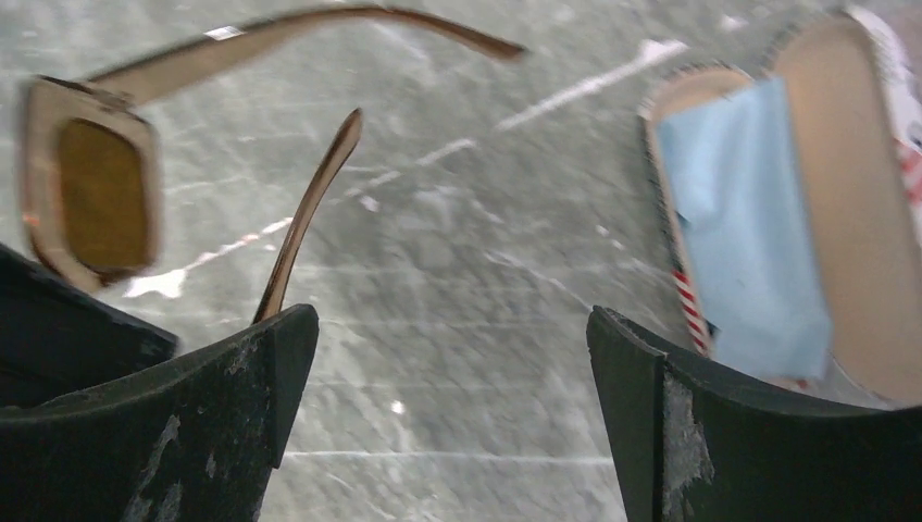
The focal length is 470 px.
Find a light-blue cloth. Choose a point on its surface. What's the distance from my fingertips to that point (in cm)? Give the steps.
Where the fingertips would meet: pixel (451, 318), depth ≈ 14.9 cm
Light-blue cloth: pixel (727, 151), depth ≈ 22.1 cm
Ahead = object depth − fingertip depth = 22.1 − 14.9 = 7.2 cm
Right of the fingertips ≈ 12.7 cm
Down from the fingertips ≈ -6.9 cm
Straight-line distance = √(ahead² + right² + down²) = √(7.2² + 12.7² + (-6.9)²) = 16.1 cm
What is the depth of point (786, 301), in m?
0.222
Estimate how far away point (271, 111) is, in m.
0.249
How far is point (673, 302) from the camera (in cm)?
24.5
